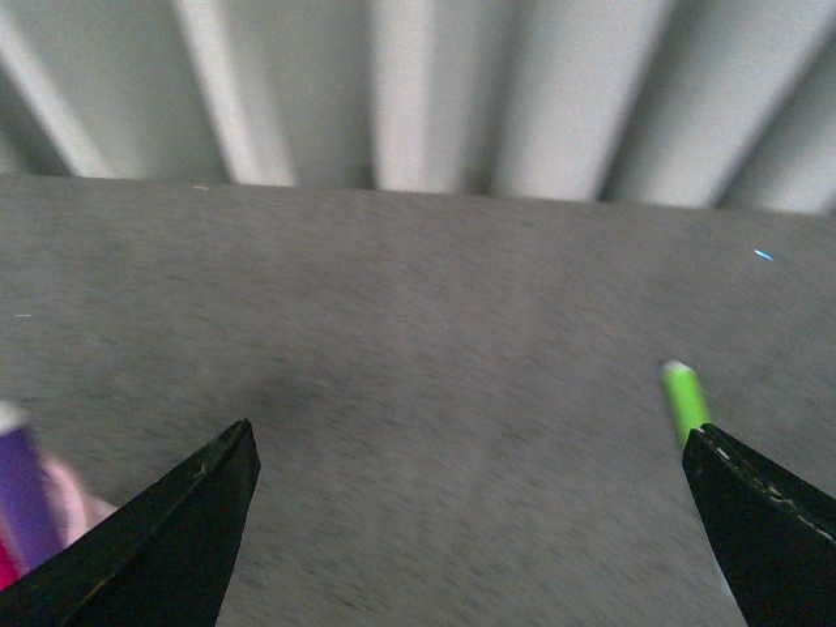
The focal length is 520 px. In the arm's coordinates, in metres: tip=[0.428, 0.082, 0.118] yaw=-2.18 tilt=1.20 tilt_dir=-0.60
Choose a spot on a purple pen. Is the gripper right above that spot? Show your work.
Purple pen: at (24, 506)
Where the gripper would land: (435, 617)
Gap right in the picture ~ -0.141 m
Gap up in the picture ~ 0.013 m
Picture right, in the arm's axes = (cos(yaw), sin(yaw)) = (cos(-2.18), sin(-2.18)) = (-0.572, -0.820)
Picture up, in the arm's axes = (-sin(yaw), cos(yaw)) = (0.820, -0.572)
Move = gap right * picture right + gap up * picture up = -0.141 * (-0.572, -0.820) + 0.013 * (0.820, -0.572) = (0.091, 0.108) m
Goal = tip + move = (0.428, 0.082) + (0.091, 0.108) = (0.519, 0.190) m
Distance to move = sqrt(0.091**2 + 0.108**2) = 0.141 m
Lined up (within 0.02 m)? 0.141 >= 0.02, so no
